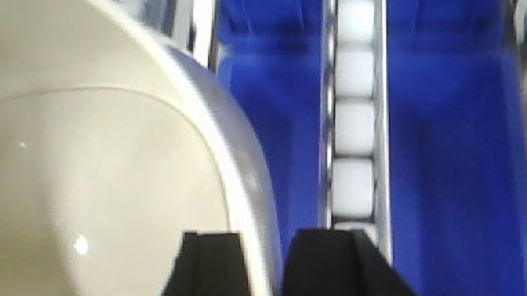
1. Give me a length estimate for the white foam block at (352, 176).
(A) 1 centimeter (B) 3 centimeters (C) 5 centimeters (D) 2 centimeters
B
